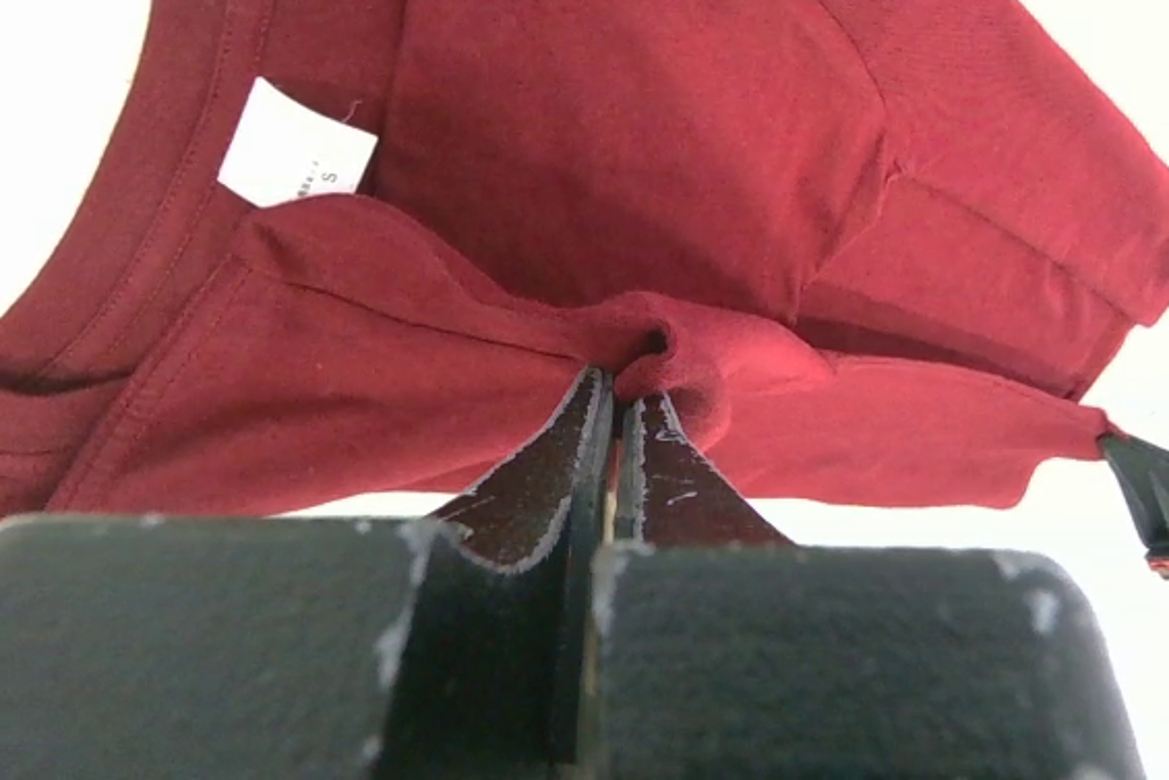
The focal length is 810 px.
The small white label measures 3 cm across.
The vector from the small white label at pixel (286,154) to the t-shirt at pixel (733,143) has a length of 15 cm.
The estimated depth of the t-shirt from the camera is 29 cm.
